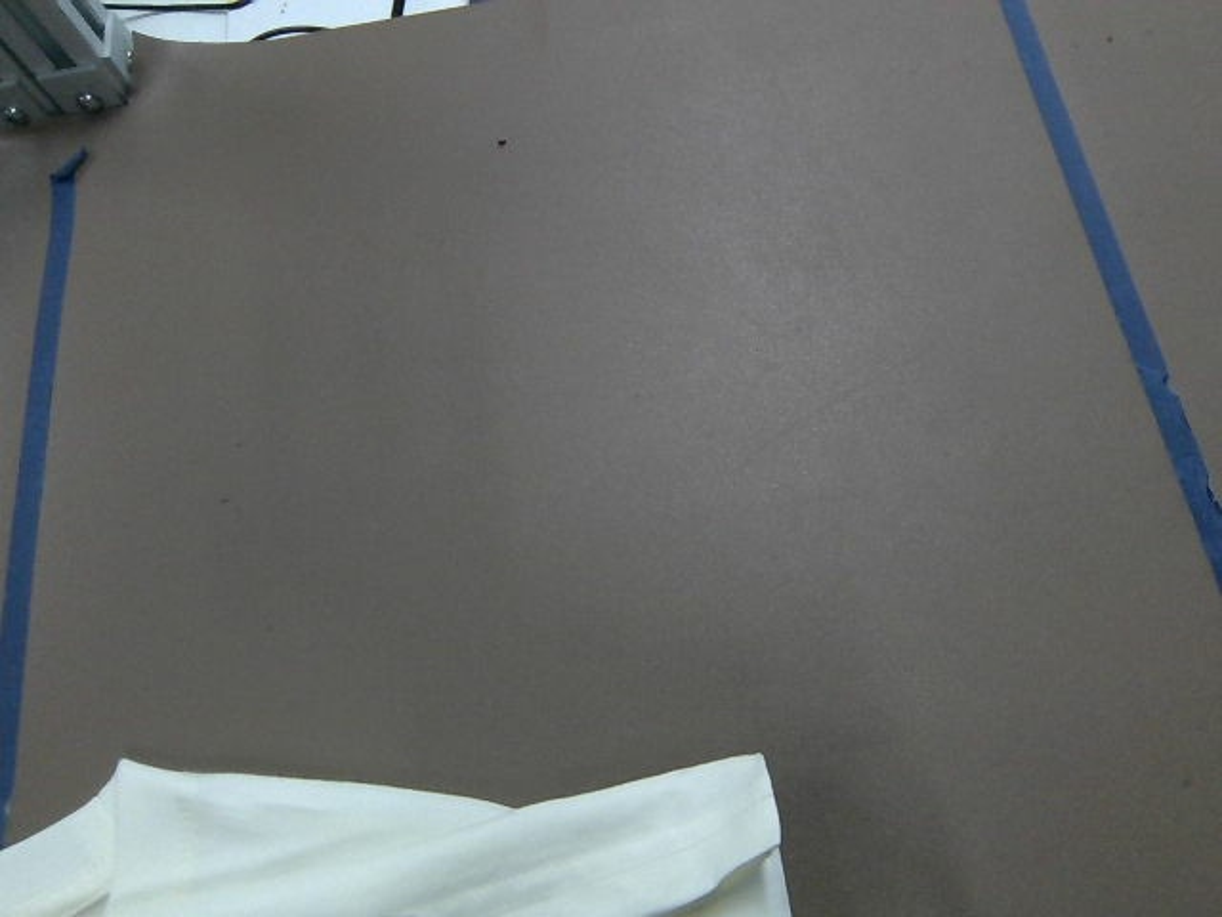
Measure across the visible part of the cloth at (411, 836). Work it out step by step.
True size ≈ 23.1 cm
Opposite edges: (31, 836), (778, 836)
Apparent size = 778 - 31 = 747 px
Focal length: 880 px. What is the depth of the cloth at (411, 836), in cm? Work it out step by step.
Distance from the camera = focal length · true size / apparent size = 880 · 23.1 / 747 = 27.2 cm
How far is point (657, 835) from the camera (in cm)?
26.1
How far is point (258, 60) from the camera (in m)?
0.386
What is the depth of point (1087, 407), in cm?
29.8
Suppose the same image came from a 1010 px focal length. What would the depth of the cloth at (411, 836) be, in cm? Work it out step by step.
Distance from the camera = focal length · true size / apparent size = 1010 · 23.1 / 747 = 31.2 cm
